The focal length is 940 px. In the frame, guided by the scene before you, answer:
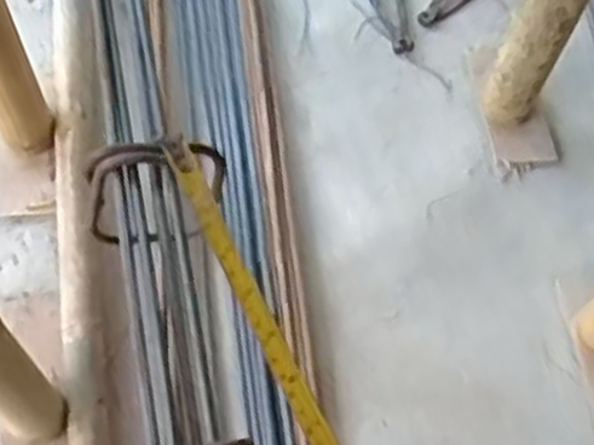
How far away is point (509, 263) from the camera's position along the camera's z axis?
58.49 inches

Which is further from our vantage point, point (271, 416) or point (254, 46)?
point (254, 46)

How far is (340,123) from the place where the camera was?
5.159 feet

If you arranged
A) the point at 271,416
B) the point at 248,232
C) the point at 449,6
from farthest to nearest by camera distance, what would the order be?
the point at 449,6
the point at 248,232
the point at 271,416

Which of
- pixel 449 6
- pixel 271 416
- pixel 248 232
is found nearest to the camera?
pixel 271 416

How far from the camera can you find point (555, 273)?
1.463 meters

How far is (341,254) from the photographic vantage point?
1483 millimetres

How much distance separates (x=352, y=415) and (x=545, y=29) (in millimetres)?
617

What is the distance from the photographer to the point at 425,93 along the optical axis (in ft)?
5.206

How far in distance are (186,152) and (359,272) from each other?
96.3cm

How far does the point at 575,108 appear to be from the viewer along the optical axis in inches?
61.30

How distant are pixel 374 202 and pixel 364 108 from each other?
0.165 m

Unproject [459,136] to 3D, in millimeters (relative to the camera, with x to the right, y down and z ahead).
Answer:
(270, -144, 1562)

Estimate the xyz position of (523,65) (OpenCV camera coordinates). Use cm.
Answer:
(33.4, -23.2, 137.9)

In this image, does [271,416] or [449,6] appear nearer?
[271,416]

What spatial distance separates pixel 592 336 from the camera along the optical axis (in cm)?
133.6

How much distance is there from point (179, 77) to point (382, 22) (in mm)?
371

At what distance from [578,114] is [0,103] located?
35.88 inches

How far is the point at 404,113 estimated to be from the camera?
1.580 meters

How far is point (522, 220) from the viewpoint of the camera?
150.8 centimetres

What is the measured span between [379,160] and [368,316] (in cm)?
28.4

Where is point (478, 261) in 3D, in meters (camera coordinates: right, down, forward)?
(0.290, 0.063, 1.494)

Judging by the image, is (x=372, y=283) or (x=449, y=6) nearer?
(x=372, y=283)
